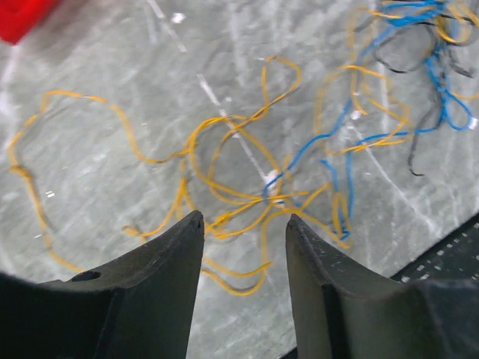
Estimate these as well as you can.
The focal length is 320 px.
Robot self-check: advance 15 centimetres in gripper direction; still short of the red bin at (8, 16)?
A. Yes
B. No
B

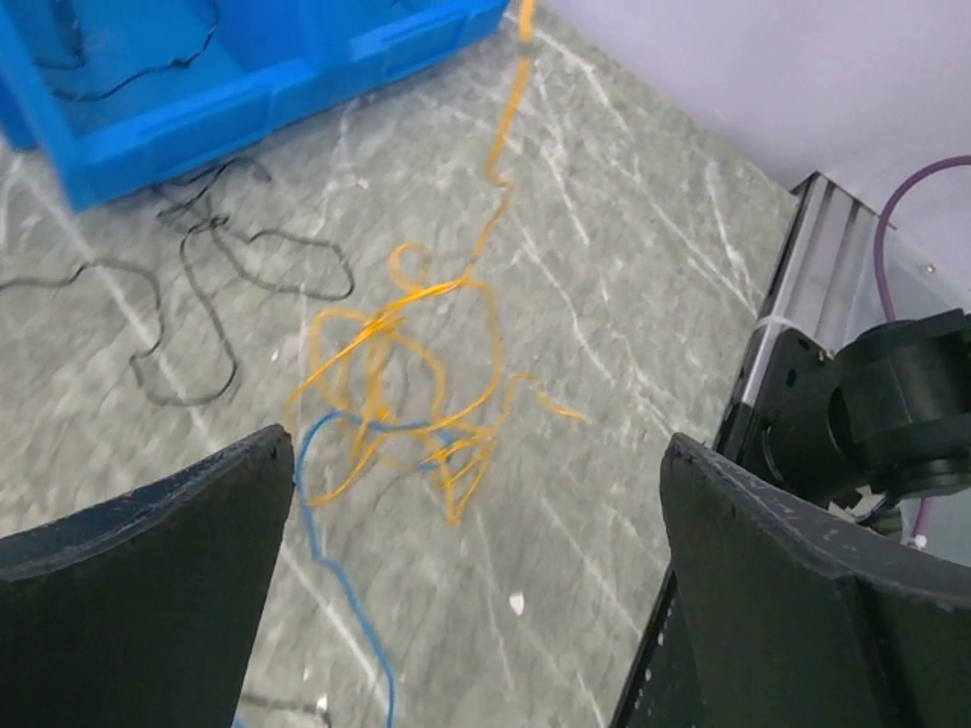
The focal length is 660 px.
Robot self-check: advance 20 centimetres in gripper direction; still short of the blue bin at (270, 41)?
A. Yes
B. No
A

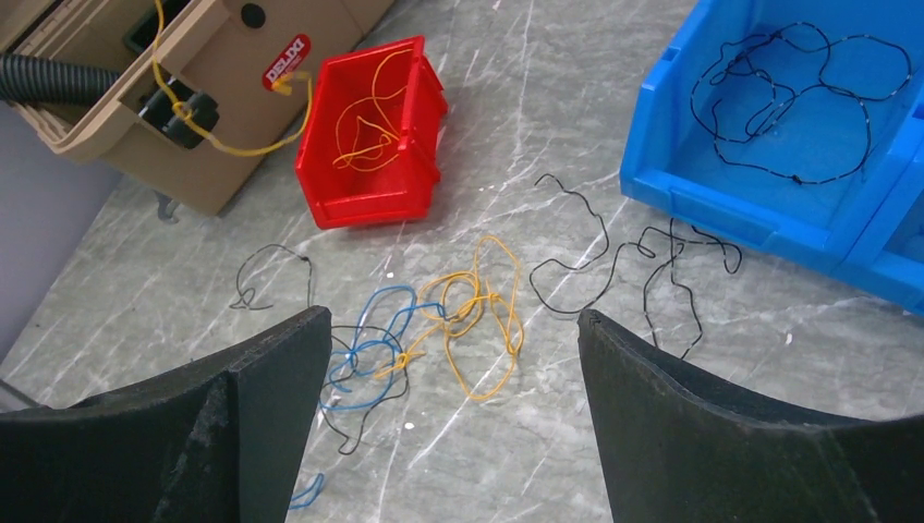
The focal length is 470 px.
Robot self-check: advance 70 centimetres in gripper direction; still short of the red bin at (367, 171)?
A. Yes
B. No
B

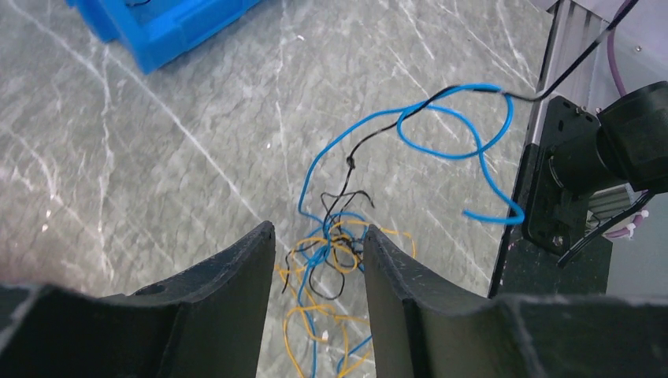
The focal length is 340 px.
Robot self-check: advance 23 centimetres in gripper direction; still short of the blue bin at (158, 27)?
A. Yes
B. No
B

